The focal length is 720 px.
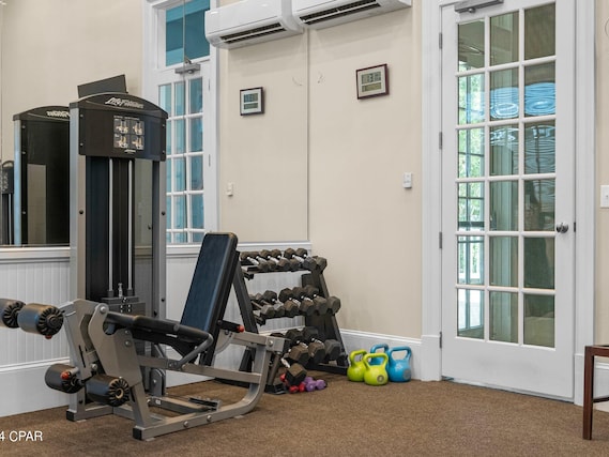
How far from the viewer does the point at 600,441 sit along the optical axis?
346cm

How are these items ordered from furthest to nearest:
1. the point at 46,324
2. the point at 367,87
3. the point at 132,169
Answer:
the point at 367,87 > the point at 132,169 > the point at 46,324

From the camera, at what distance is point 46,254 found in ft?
13.3

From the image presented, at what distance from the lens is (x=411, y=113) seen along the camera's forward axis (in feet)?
16.3

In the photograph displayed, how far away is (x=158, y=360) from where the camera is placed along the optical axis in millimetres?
3631

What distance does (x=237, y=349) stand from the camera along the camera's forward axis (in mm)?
5045

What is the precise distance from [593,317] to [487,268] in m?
0.73

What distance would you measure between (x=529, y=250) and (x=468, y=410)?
104cm

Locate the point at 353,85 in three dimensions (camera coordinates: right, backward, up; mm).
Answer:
(365, -5365, 1063)

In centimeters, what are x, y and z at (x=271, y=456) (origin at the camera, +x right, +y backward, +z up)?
(-15, -322, -101)

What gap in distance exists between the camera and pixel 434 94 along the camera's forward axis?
4.84m

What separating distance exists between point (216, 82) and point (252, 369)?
7.84 feet

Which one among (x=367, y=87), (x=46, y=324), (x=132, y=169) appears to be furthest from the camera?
(x=367, y=87)

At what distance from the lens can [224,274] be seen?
378cm

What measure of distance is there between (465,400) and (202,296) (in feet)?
5.52

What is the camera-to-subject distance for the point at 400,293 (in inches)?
198

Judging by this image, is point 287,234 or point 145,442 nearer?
point 145,442

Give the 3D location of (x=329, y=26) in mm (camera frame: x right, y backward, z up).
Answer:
(188, -5538, 1547)

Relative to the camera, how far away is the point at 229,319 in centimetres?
497

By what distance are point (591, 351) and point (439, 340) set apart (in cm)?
143

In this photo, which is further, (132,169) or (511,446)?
(132,169)

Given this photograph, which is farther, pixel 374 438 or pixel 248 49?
pixel 248 49

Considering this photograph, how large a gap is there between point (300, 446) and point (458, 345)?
1.70 m
